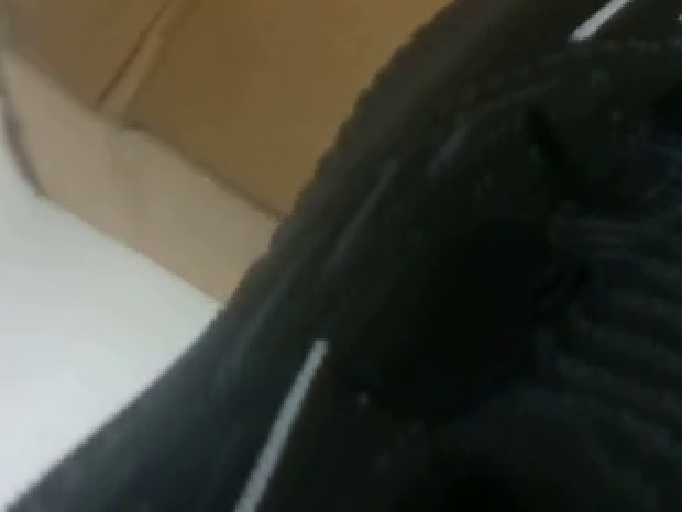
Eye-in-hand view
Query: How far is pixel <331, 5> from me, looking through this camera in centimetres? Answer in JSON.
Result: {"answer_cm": 39.1}
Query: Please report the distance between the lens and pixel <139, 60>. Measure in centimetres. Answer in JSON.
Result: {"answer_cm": 37.0}
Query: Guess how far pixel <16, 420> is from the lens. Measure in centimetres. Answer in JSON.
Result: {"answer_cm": 36.1}
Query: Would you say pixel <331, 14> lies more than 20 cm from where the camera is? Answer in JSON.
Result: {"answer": true}
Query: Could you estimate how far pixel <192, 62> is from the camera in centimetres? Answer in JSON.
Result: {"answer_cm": 38.3}
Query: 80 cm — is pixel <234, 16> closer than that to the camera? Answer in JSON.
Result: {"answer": true}
